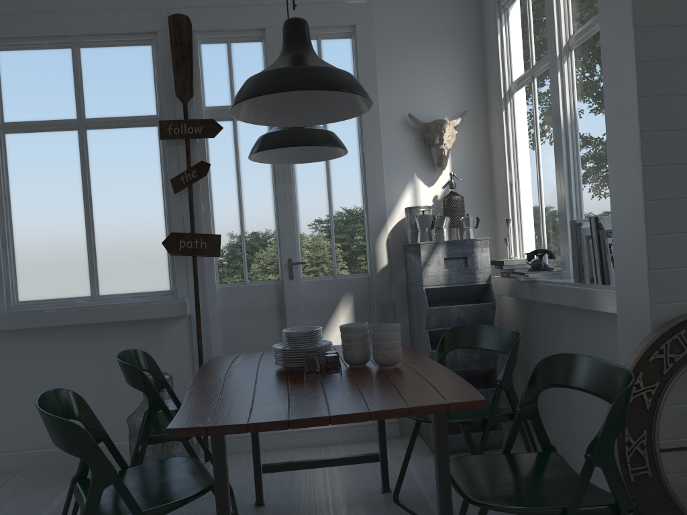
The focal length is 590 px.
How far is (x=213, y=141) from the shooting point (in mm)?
4752

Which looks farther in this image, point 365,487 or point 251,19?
point 251,19

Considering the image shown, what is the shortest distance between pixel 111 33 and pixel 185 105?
2.71 feet

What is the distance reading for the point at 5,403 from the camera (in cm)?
458

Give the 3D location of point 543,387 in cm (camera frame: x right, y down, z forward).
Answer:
(86, 51, 256)

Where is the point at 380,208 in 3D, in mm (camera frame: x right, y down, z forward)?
(295, -485, 4803)

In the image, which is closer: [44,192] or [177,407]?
[177,407]

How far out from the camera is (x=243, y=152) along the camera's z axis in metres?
4.77

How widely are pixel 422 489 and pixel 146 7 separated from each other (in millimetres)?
4068

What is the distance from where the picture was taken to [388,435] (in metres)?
4.68

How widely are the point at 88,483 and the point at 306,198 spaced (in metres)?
2.84

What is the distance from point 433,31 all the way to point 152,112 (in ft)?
7.70

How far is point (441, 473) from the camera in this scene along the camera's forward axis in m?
2.07

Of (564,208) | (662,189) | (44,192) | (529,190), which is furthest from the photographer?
(44,192)

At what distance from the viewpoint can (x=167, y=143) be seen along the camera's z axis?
4.65 meters

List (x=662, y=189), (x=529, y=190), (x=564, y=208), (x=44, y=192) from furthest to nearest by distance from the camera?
(x=44, y=192), (x=529, y=190), (x=564, y=208), (x=662, y=189)

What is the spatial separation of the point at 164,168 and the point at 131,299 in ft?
3.48

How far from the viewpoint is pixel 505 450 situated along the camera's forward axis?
2548 mm

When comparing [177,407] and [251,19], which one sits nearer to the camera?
[177,407]

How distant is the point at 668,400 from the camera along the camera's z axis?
2.57m

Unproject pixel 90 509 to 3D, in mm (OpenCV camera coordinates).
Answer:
(-880, 840, 2073)

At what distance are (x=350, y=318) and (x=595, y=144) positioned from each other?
2305 mm

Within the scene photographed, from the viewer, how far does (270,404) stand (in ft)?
7.36
